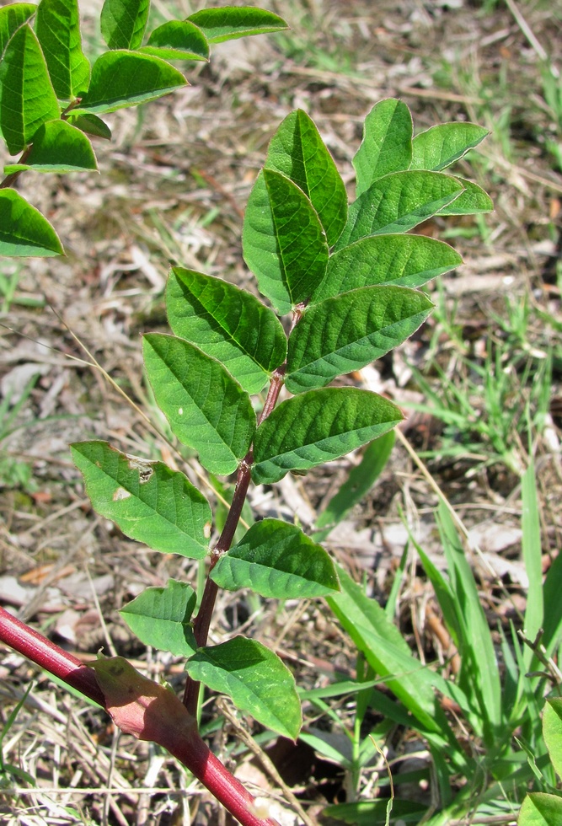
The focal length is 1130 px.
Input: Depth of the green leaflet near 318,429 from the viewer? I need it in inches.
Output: About 10.3 in.
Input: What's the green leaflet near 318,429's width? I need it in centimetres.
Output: About 1.6 cm.
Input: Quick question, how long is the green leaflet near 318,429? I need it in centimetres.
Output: About 3.4 cm.
